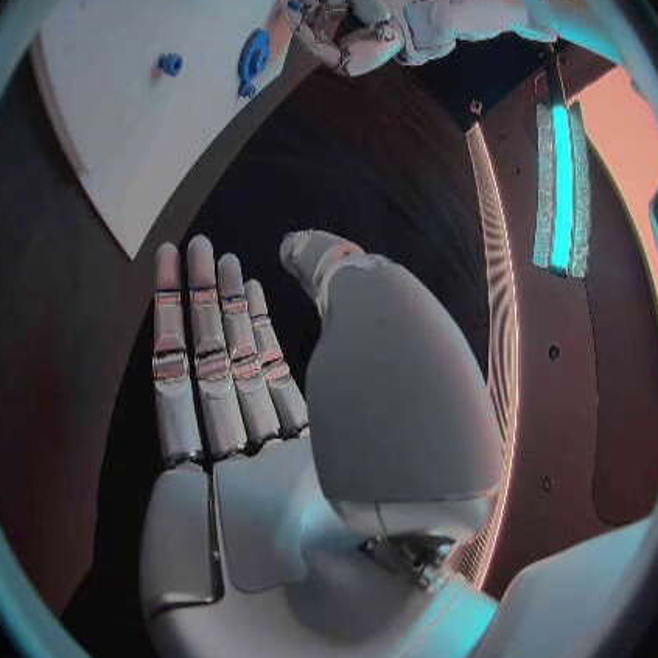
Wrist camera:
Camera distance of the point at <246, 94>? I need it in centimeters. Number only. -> 20.2
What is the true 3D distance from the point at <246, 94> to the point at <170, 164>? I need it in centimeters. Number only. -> 14.1
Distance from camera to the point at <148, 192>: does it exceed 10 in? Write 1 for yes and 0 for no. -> 0
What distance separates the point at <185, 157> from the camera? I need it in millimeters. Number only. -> 176
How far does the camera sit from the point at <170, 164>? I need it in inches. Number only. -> 6.1
